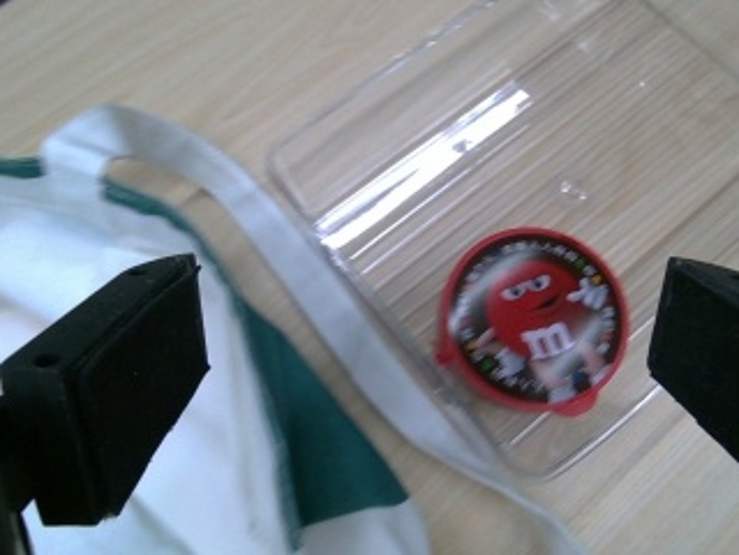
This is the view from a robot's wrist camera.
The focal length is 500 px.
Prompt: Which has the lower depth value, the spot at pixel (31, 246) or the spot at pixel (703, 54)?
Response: the spot at pixel (31, 246)

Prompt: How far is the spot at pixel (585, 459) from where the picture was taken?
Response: approx. 229 mm

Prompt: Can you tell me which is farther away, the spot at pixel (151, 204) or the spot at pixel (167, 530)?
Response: the spot at pixel (167, 530)

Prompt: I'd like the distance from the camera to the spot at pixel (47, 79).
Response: approx. 318 mm

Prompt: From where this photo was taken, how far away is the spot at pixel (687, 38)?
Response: approx. 290 mm

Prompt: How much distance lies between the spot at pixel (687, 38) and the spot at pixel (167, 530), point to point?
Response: approx. 382 mm

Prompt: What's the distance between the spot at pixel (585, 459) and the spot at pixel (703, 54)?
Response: approx. 244 mm

